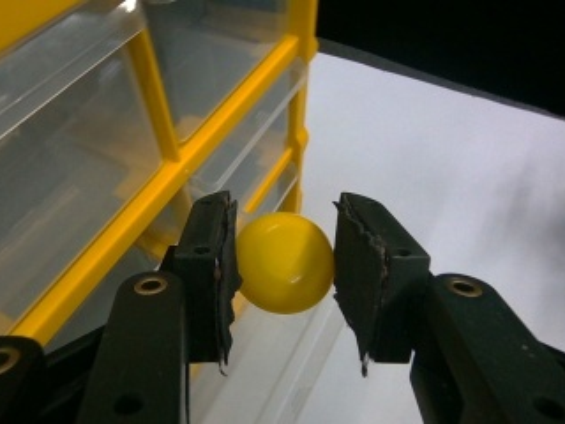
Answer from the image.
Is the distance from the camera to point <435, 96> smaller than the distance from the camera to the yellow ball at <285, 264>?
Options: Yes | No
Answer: No
